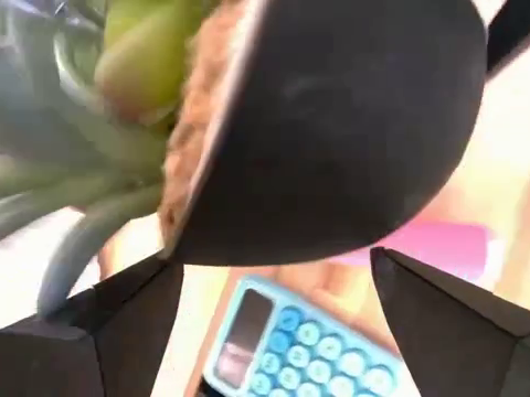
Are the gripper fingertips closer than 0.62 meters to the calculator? Yes
